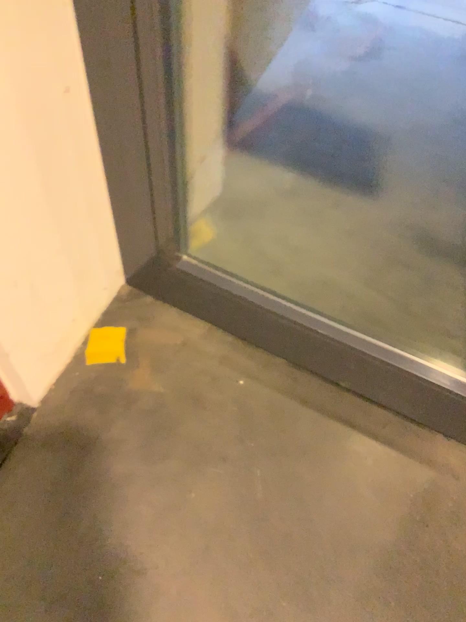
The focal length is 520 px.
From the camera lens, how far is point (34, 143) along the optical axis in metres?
1.03

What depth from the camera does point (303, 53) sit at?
2.58m

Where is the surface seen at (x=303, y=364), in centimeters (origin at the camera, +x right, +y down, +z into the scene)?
(20, 17, 147)

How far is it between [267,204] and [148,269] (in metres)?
0.60

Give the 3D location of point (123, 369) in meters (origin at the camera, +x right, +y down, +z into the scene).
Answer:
(-0.30, 0.18, 1.47)

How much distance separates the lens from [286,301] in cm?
138

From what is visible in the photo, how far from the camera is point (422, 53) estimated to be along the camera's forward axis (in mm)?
2686

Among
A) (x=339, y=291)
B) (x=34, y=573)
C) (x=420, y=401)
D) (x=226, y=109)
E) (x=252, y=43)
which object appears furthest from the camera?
(x=252, y=43)

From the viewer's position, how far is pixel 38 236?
3.77 ft

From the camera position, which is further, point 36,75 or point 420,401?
point 420,401

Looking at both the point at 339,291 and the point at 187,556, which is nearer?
the point at 187,556

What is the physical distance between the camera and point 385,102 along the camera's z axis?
2.39 m

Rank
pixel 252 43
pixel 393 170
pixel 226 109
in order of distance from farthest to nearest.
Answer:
1. pixel 252 43
2. pixel 393 170
3. pixel 226 109

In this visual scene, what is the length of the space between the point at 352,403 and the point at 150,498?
59 cm

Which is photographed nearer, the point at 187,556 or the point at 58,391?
the point at 187,556

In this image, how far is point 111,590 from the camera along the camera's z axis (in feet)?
3.69

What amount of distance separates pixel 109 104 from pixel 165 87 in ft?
0.54

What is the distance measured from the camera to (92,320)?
5.00ft

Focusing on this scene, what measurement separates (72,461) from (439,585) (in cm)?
90

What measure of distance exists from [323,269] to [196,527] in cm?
91

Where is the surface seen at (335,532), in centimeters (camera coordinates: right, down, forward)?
(24, 53, 122)

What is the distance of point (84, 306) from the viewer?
1464 millimetres

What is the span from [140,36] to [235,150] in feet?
3.76
